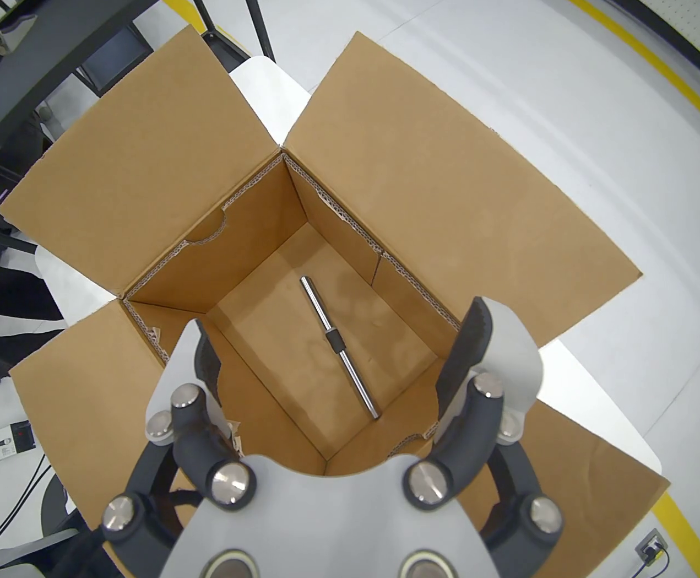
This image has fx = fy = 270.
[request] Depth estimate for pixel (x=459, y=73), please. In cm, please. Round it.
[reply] Roughly 119 cm.
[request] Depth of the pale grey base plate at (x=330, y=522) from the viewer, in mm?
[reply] Around 51 mm.
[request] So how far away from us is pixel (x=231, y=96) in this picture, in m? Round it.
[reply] Looks like 0.23 m.
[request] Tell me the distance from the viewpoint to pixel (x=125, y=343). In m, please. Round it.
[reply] 0.24 m from the camera.
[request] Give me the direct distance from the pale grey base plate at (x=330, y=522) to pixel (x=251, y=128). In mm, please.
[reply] My estimate is 297 mm.
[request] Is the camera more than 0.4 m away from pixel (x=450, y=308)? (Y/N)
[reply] N
